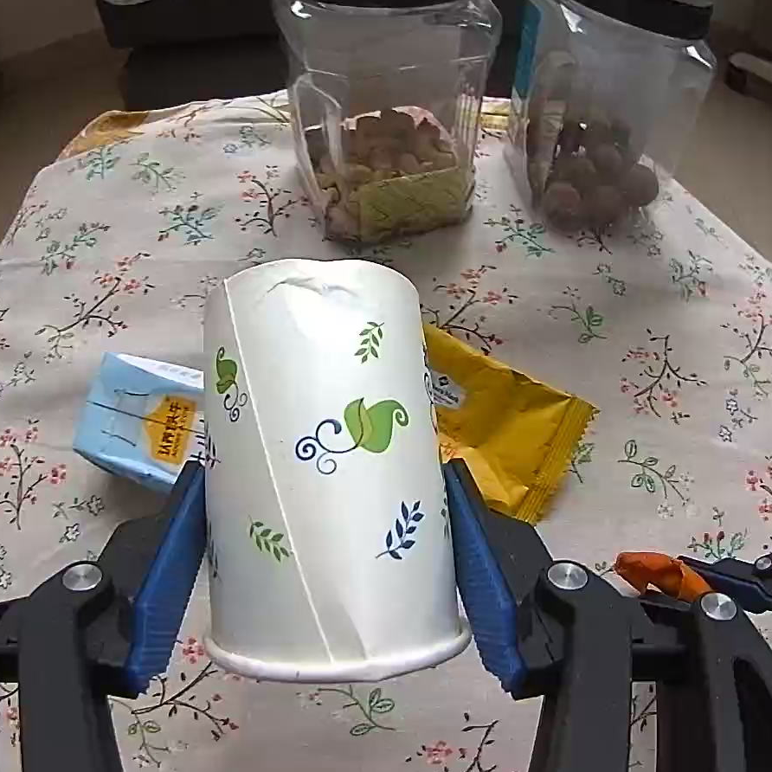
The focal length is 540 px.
- Which side of the paper cup at pixel (328,550) is the yellow packet at pixel (506,425) on in the image, left or right?
- Right.
- If the paper cup at pixel (328,550) stays put, does the yellow packet at pixel (506,425) need a nudge closer to the camera or farther from the camera to meet it?
- Closer.
- Is the paper cup at pixel (328,550) narrow enough for the fingers, given they open to 20 mm? Answer yes or no.
- No.
